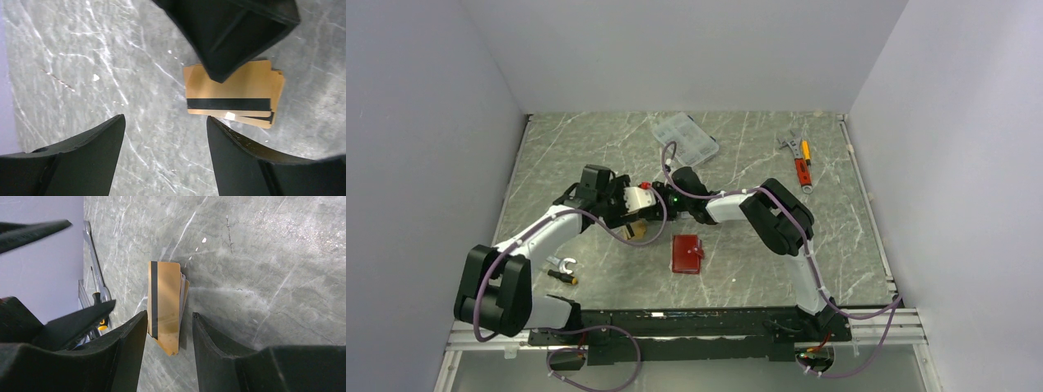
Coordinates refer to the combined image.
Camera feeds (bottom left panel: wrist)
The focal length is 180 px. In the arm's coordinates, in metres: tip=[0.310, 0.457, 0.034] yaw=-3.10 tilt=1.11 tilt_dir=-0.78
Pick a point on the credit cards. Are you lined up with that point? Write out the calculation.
Credit cards: pixel (165, 302)
Spot straight below the gripper: (181, 313)
Offset right in the picture ≈ -0.014 m
Offset up in the picture ≈ 0.009 m
Picture right, in the arm's axes = (cos(yaw), sin(yaw)) = (cos(-3.10), sin(-3.10)) = (-0.999, -0.042)
Picture up, in the arm's axes = (-sin(yaw), cos(yaw)) = (0.042, -0.999)
Move = offset right · picture right + offset up · picture up = -0.014 · (-0.999, -0.042) + 0.009 · (0.042, -0.999) = (0.014, -0.008) m
Goal = tip + move = (0.310, 0.457) + (0.014, -0.008) = (0.324, 0.449) m
Length of the move = √(0.014² + (-0.008)²) = 0.016 m
Lined up (within 0.02 m)? 0.016 < 0.02, so yes
